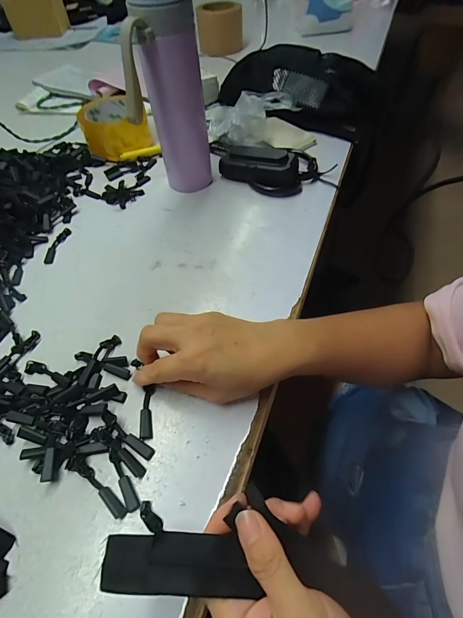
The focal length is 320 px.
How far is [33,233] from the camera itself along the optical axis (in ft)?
1.33

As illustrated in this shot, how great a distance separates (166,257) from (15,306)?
0.17 m

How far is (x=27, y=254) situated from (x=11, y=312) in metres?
0.09

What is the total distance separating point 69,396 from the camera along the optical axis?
276 mm

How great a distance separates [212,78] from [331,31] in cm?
46.7

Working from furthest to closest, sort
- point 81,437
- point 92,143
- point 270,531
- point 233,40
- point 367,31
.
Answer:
point 367,31, point 233,40, point 92,143, point 81,437, point 270,531

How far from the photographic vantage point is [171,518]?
0.23 m

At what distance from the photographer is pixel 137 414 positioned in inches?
10.65

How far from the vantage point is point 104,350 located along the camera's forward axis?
304 mm

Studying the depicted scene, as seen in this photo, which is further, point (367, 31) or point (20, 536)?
point (367, 31)

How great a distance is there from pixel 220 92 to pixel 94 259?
421 mm

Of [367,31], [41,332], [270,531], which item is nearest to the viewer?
[270,531]

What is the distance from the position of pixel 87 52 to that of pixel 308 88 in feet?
2.16

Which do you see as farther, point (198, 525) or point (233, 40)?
point (233, 40)

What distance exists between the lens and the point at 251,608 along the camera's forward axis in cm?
16.4

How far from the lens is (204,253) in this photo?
0.38 m

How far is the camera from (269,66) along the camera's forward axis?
21.20 inches

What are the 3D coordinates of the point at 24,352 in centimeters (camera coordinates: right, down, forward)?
(-20.2, 4.2, 31.1)

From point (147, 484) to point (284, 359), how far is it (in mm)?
140

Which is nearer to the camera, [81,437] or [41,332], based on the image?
[81,437]

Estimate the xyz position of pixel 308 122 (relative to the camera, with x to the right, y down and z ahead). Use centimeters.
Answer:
(12.3, -29.7, 51.0)

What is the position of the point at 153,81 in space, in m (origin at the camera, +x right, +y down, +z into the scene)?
(-0.085, -0.247, 0.346)

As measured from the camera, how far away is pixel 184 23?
1.013 ft
